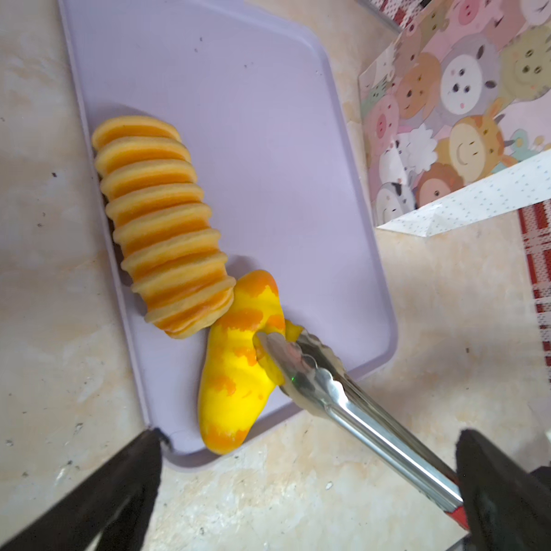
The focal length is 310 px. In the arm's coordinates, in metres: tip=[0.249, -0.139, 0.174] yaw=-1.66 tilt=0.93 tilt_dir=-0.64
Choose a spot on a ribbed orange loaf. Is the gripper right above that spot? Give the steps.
Ribbed orange loaf: at (163, 228)
Going straight down, the gripper lands at: (173, 406)
Offset right in the picture ≈ -0.028 m
Offset up in the picture ≈ 0.107 m
Picture right, in the arm's axes = (cos(yaw), sin(yaw)) = (cos(-1.66), sin(-1.66)) = (-0.089, -0.996)
Picture up, in the arm's axes = (-sin(yaw), cos(yaw)) = (0.996, -0.089)
Move = offset right * picture right + offset up * picture up = -0.028 * (-0.089, -0.996) + 0.107 * (0.996, -0.089) = (0.109, 0.018) m
Goal = tip + move = (0.249, -0.139) + (0.109, 0.018) = (0.358, -0.121) m
Distance to move = sqrt(0.109^2 + 0.018^2) = 0.110 m
Lined up (within 0.02 m)? 0.110 >= 0.02, so no
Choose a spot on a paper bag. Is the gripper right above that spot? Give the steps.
Paper bag: at (505, 120)
Going straight down, the gripper lands at: (173, 406)
Offset right in the picture ≈ 0.214 m
Offset up in the picture ≈ 0.220 m
Picture right, in the arm's axes = (cos(yaw), sin(yaw)) = (cos(-1.66), sin(-1.66)) = (-0.089, -0.996)
Picture up, in the arm's axes = (-sin(yaw), cos(yaw)) = (0.996, -0.089)
Move = offset right * picture right + offset up * picture up = 0.214 * (-0.089, -0.996) + 0.220 * (0.996, -0.089) = (0.200, -0.233) m
Goal = tip + move = (0.249, -0.139) + (0.200, -0.233) = (0.449, -0.372) m
Distance to move = sqrt(0.200^2 + (-0.233)^2) = 0.307 m
Lined up (within 0.02 m)? 0.307 >= 0.02, so no
